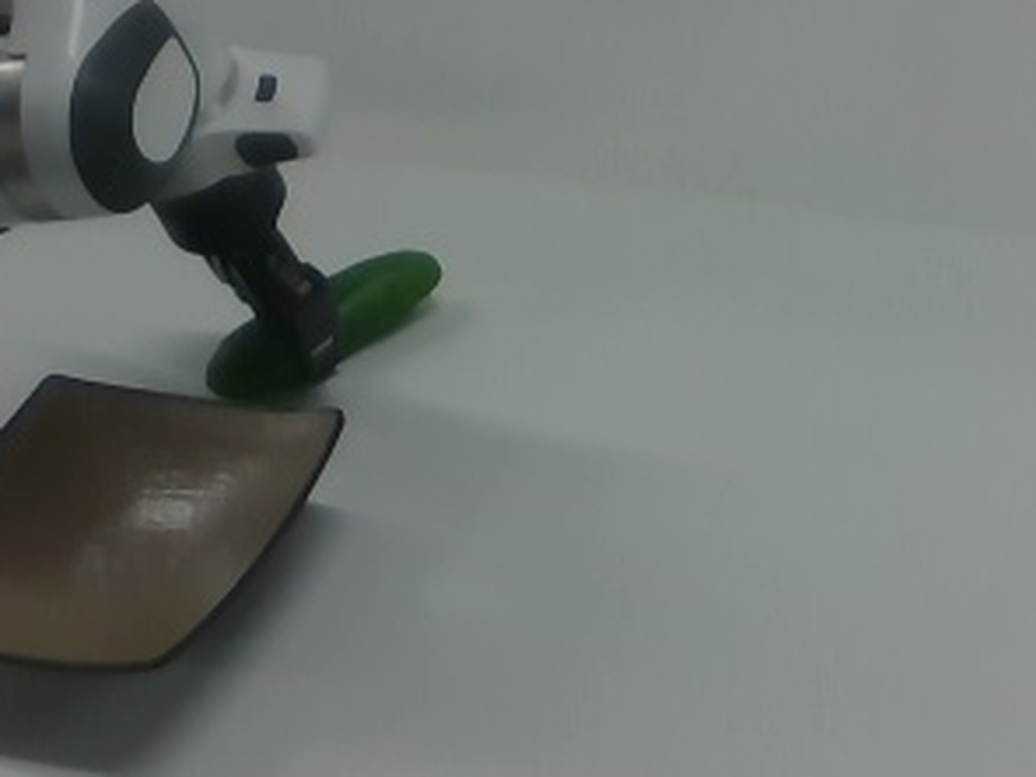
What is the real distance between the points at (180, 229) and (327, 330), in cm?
11.1
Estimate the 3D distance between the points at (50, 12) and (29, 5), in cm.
1.3
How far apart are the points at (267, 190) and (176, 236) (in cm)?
5.8
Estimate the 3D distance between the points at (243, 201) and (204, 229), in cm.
2.7
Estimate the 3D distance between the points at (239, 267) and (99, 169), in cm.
21.4
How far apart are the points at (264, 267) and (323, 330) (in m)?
0.058
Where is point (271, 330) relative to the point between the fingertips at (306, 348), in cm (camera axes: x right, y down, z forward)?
-2.3, -1.1, 0.8
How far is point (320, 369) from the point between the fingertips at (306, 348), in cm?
3.7
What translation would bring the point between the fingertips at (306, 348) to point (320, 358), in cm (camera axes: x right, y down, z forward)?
1.2, 0.5, -4.1
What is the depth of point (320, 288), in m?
1.214
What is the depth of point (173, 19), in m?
1.103
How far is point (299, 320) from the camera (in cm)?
121.8
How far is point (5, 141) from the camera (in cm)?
103.1
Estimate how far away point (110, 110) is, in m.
1.028
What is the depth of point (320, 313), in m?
1.229
